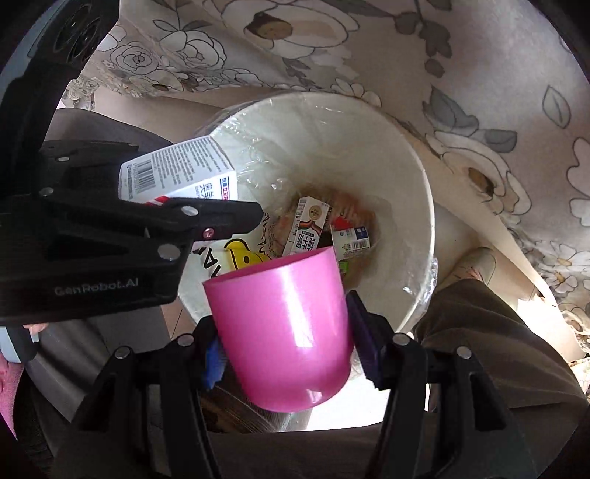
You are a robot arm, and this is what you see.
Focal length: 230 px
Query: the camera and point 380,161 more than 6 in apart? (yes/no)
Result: Yes
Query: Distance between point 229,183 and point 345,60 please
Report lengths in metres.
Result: Around 0.102 m, point to point.
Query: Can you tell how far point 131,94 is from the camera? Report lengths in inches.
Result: I'd say 9.3 in.
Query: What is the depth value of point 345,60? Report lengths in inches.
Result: Depth: 4.0 in.
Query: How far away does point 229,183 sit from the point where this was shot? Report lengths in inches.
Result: Roughly 3.8 in.
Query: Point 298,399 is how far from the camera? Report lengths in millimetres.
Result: It's about 76 mm away.
